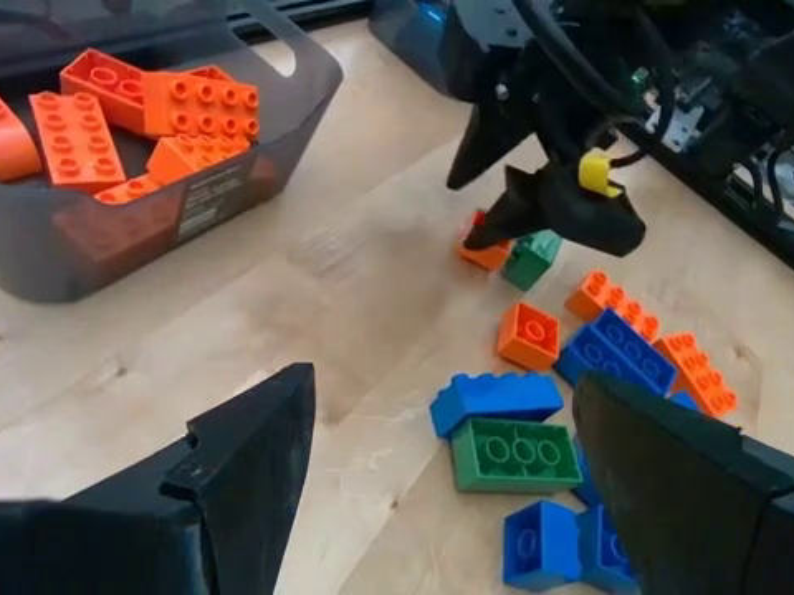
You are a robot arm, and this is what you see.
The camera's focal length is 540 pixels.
End effector frame, image vertical: up or down toward the blue block at x=541, y=534? down
End effector frame, image vertical: up or down toward the green block at x=515, y=455? down
Tell me how far the end effector's fingertips are from the orange brick at x=530, y=331. (Unit: mm) 240
